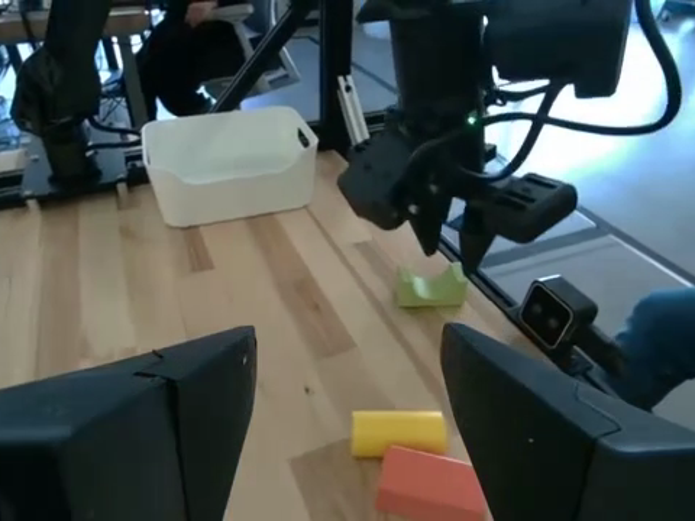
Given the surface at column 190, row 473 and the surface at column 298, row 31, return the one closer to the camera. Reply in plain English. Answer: For the surface at column 190, row 473 versus the surface at column 298, row 31, closer to the camera is the surface at column 190, row 473.
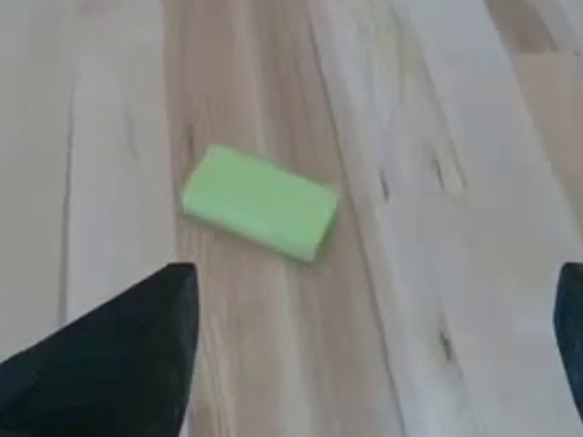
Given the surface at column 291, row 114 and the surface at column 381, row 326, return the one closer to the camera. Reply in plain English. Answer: For the surface at column 291, row 114 versus the surface at column 381, row 326, closer to the camera is the surface at column 381, row 326.
